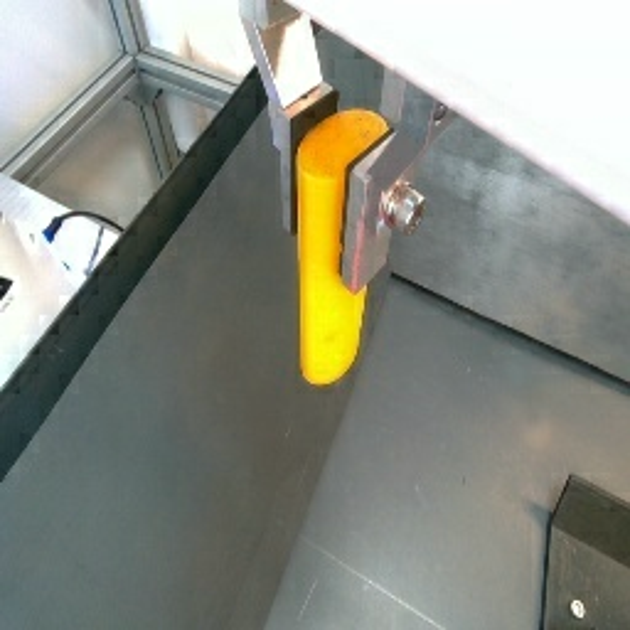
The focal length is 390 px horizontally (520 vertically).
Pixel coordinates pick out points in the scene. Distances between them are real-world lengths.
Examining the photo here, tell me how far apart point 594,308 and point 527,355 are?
7.4cm

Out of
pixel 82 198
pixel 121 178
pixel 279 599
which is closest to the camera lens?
pixel 279 599

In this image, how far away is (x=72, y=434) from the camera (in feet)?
0.762

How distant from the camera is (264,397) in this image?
1.082ft

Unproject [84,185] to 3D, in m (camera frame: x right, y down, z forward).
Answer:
(-0.428, -0.190, 0.733)

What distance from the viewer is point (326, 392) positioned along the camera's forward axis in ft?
1.231

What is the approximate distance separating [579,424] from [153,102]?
83.5 centimetres

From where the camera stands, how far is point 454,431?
1.289ft

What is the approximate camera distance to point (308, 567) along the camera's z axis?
339 millimetres

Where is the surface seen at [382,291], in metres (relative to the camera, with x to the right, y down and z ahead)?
(0.089, -0.023, 0.458)

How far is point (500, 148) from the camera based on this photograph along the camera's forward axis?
16.53 inches

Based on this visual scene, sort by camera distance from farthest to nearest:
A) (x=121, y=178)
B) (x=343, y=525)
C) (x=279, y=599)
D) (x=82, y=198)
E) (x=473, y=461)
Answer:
(x=121, y=178) → (x=82, y=198) → (x=473, y=461) → (x=343, y=525) → (x=279, y=599)

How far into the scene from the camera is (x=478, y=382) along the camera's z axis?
41.7 centimetres

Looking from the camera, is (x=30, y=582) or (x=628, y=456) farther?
(x=628, y=456)

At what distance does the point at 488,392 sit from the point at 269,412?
241 millimetres

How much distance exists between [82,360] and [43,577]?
119 mm

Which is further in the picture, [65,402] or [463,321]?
[463,321]

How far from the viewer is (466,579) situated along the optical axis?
0.334 m

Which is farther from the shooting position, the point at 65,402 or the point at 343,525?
the point at 343,525

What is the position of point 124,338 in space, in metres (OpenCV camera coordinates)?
(-0.123, 0.010, 0.256)

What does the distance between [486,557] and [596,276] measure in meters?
0.251

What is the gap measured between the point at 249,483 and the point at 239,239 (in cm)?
15.1

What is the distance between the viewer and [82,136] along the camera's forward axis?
2.206 feet
